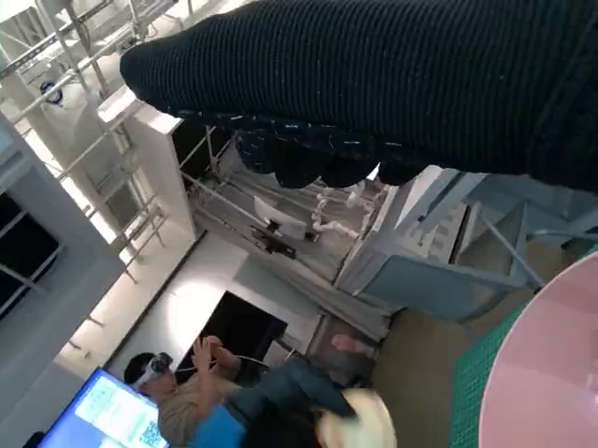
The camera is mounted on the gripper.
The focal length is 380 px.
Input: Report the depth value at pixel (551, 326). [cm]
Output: About 31.0 cm.
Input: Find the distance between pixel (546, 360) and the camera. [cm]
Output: About 32.0 cm.
